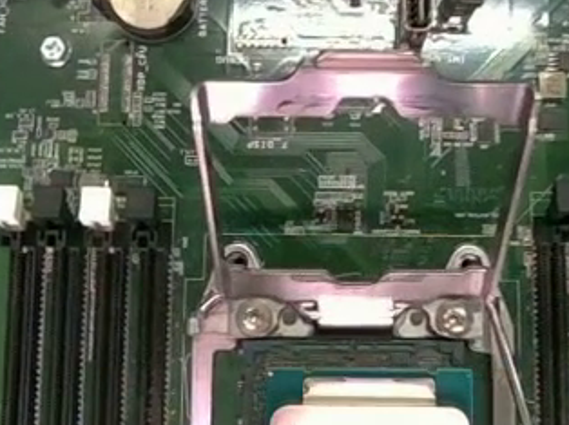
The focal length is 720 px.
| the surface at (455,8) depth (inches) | 7 |
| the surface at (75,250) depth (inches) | 7 |
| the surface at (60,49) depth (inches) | 7 |
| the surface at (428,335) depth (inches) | 7 |
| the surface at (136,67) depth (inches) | 7 |
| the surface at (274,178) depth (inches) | 7 |
